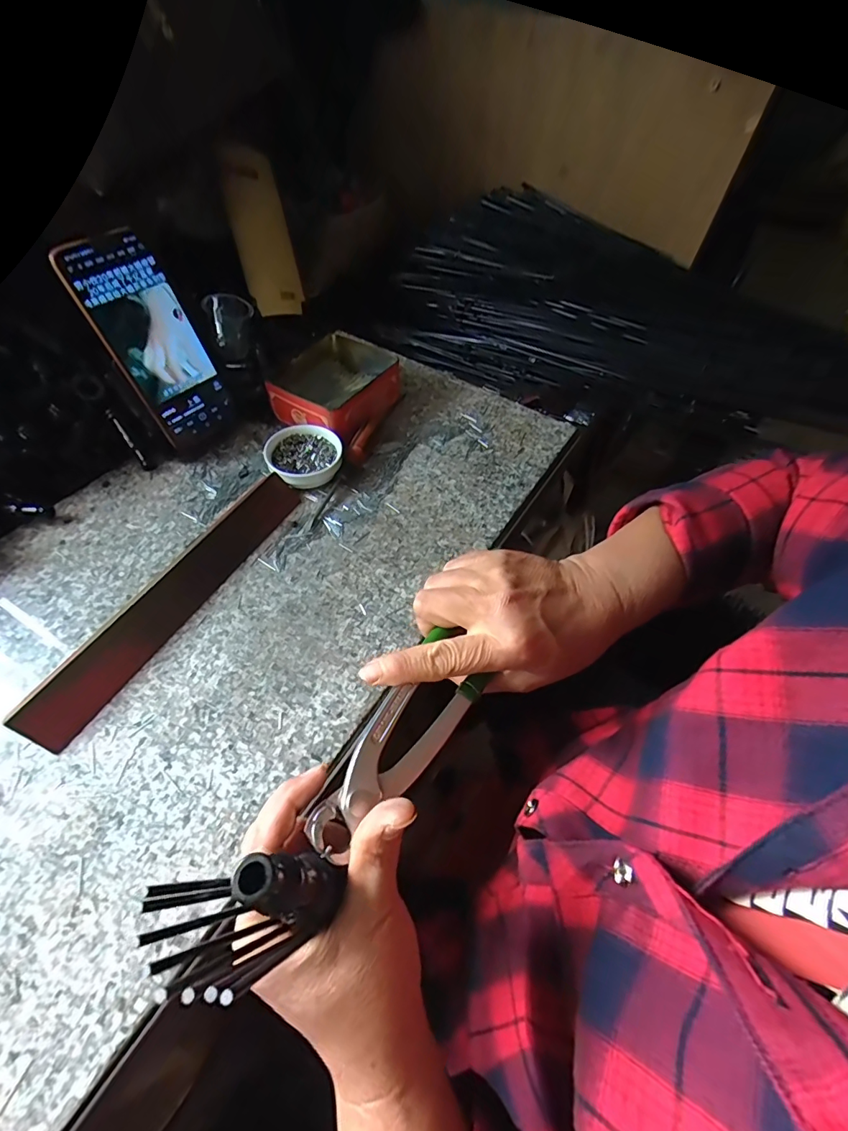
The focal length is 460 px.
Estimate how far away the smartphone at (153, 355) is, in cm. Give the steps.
Opposite edges: (83, 238), (217, 439)
Real size across the view: about 21.4 cm
Size in the image = sqrt((217 - 83)^2 + (439 - 238)^2) = 242 px
Depth = focal length * real size / size in the image = 460 * 21.4 / 242 = 40.7 cm
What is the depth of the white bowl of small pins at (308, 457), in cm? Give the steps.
Opposite edges: (262, 456), (342, 456)
Real size across the view: about 7.8 cm
Size in the image = 342 - 262 = 80 px
Depth = focal length * real size / size in the image = 460 * 7.8 / 80 = 44.9 cm
